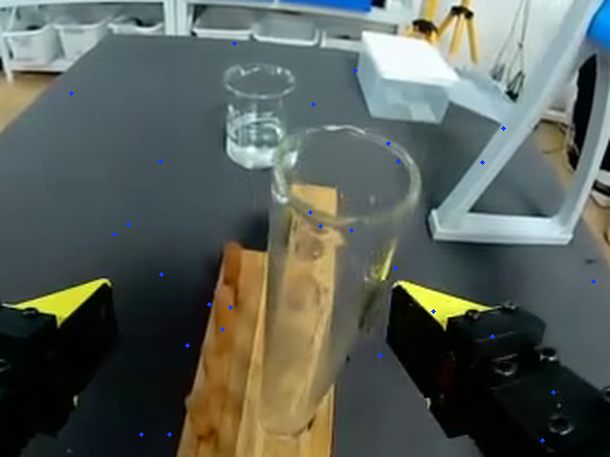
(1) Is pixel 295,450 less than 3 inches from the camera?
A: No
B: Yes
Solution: A: No
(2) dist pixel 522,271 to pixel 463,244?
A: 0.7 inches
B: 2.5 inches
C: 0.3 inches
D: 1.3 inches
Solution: B: 2.5 inches
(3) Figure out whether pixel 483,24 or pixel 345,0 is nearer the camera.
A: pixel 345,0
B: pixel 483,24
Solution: A: pixel 345,0
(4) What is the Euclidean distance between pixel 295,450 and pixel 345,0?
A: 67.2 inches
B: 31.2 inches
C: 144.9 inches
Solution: A: 67.2 inches
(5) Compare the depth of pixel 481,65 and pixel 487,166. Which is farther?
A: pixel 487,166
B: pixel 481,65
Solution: B: pixel 481,65
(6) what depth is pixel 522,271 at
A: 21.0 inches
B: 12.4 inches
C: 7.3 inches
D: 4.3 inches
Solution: B: 12.4 inches
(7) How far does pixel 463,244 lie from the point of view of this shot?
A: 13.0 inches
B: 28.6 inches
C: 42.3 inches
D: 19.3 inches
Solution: A: 13.0 inches
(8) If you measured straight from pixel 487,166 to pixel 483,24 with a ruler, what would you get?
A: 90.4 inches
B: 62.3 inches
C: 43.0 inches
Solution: A: 90.4 inches
